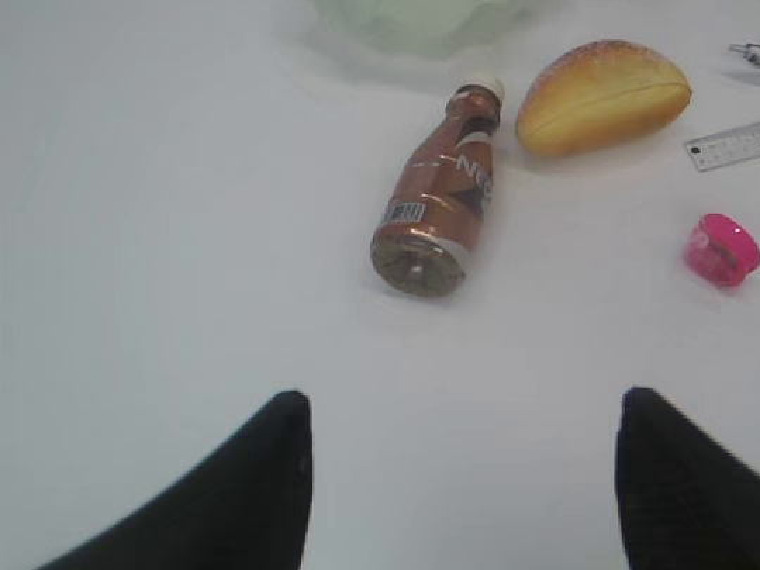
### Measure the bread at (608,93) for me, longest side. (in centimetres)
10.9 centimetres

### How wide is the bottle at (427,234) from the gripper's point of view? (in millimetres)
53 millimetres

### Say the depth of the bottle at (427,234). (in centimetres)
37.1 centimetres

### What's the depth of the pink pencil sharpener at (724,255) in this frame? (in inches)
15.4 inches

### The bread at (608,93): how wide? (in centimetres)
6.5 centimetres

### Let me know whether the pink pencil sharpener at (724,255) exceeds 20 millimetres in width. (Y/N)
Y

